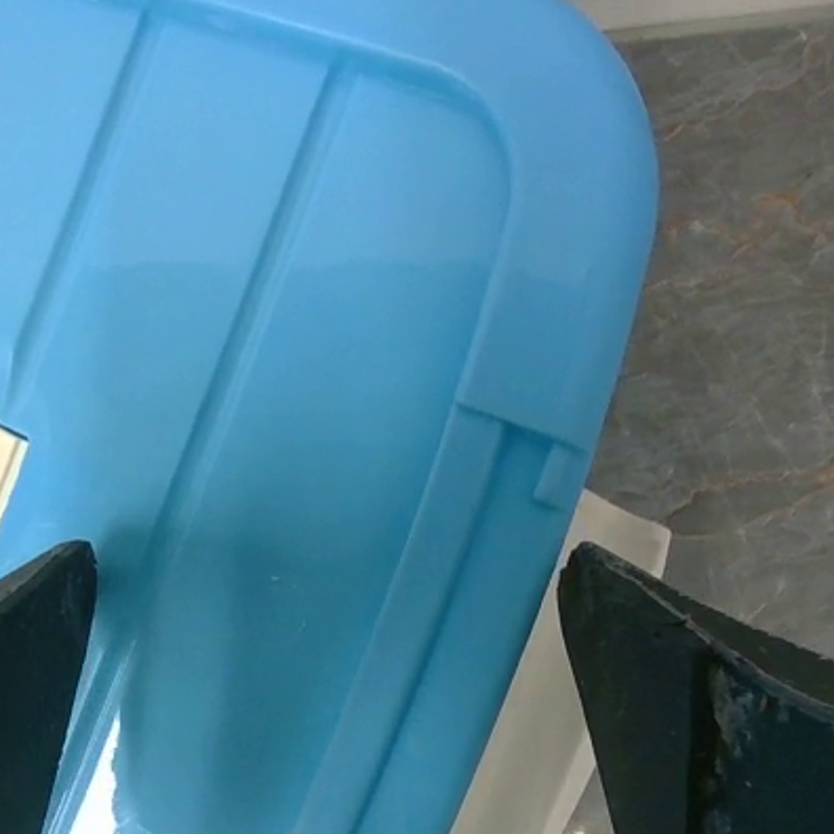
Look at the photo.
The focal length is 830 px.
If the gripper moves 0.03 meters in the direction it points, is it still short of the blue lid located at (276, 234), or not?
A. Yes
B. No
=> A
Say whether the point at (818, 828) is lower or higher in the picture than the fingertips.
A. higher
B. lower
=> B
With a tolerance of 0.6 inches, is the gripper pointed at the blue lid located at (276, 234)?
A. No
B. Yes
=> A
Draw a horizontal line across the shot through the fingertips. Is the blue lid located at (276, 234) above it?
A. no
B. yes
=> B
